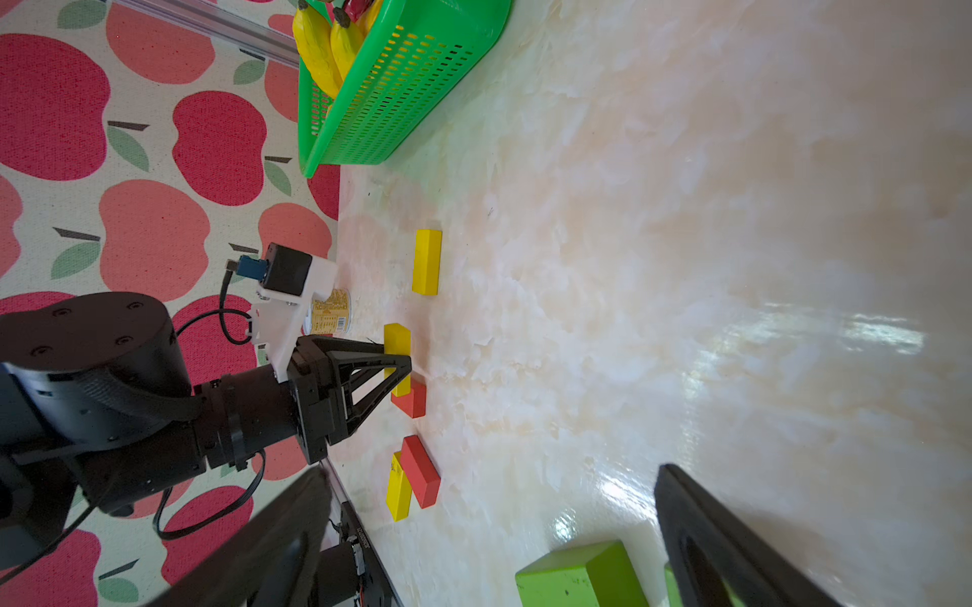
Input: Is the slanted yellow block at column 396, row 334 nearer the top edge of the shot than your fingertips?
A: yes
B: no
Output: A
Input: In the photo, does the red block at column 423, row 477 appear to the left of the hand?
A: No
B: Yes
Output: B
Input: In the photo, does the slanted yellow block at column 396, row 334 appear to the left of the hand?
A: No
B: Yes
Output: B
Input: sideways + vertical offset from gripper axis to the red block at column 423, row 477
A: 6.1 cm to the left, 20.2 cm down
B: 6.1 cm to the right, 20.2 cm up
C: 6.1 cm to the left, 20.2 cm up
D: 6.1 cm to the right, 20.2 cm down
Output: A
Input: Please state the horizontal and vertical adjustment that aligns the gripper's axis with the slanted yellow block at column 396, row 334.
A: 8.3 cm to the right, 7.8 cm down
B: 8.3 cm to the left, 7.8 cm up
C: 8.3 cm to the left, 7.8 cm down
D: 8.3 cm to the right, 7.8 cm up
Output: C
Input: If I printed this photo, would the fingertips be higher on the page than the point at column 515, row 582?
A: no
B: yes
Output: B
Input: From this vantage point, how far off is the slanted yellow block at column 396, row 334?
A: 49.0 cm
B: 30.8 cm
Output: B
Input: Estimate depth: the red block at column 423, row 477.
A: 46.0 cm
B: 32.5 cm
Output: B
